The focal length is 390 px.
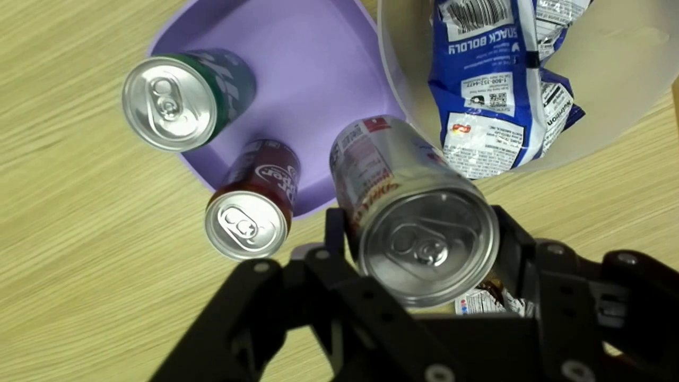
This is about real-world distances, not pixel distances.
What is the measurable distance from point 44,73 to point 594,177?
1.610 feet

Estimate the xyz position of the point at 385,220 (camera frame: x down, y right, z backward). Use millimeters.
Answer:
(12, 15, -139)

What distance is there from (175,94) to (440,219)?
163mm

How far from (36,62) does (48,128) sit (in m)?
0.05

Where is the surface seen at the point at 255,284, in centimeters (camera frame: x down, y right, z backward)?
(2.6, -2.4, -10.5)

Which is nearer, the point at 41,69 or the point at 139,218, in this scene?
the point at 41,69

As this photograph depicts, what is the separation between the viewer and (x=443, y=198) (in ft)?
0.45

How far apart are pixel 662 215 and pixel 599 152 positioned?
107 millimetres

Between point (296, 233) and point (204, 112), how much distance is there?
0.606 ft

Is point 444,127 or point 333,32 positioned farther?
point 333,32

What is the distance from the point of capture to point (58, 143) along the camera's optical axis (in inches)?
13.17

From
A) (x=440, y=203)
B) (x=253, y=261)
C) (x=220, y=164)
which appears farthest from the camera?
(x=220, y=164)

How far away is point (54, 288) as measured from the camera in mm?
392

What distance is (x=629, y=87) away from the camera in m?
0.27

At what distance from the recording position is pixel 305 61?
31.5 centimetres

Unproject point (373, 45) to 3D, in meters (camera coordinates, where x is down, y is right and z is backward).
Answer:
(-0.112, 0.024, -0.308)

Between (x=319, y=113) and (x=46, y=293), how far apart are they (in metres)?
0.34

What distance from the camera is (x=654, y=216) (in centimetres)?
38.9

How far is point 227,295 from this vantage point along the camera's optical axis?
10.0 centimetres

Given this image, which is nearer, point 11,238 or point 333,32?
point 333,32

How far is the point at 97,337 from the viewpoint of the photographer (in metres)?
0.42

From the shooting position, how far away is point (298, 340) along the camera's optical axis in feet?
1.43

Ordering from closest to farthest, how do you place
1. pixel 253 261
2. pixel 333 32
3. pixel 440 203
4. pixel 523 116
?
pixel 253 261 → pixel 440 203 → pixel 523 116 → pixel 333 32
